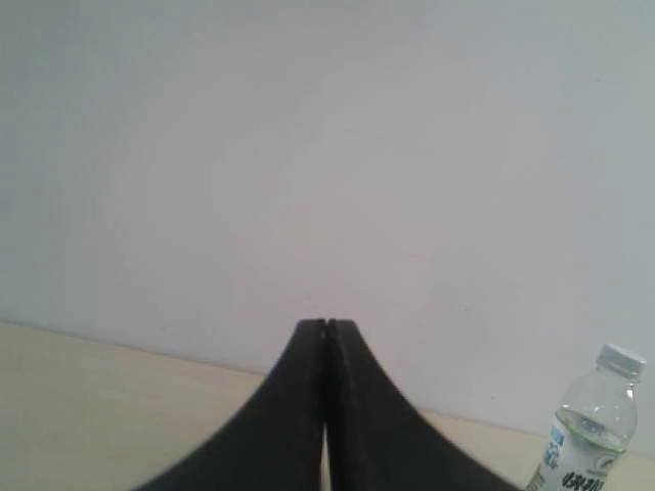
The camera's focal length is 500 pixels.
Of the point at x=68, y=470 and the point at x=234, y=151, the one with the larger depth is the point at x=234, y=151.
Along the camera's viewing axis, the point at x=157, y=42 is 566 mm out.
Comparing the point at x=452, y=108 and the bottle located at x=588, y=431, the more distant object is the point at x=452, y=108.
